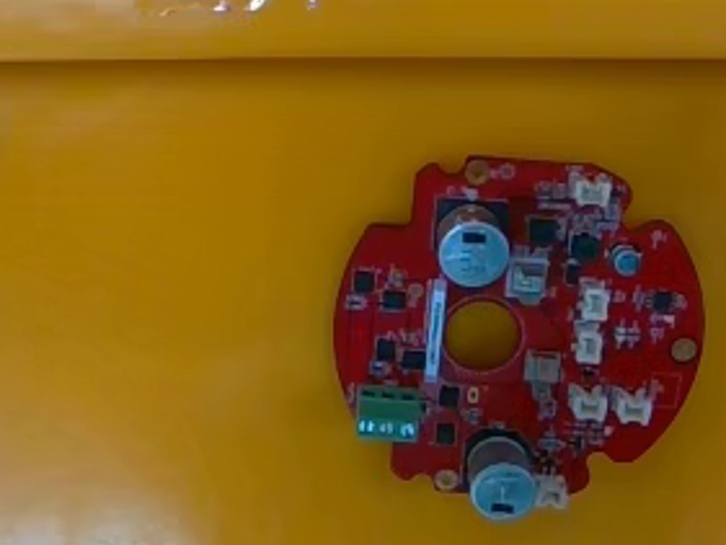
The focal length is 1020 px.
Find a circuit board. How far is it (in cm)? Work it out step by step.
Location: (611, 334)
Endpoints: (390, 461), (625, 213)
Size in the image = sqrt((625 - 390)^2 + (461 - 213)^2) = 342 px
True size ≈ 8.9 cm
Distance = focal length * true size / size in the image = 1020 * 8.9 / 342 = 26.5 cm
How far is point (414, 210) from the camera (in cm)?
25.2
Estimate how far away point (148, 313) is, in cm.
26.1
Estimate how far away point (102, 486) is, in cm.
27.5
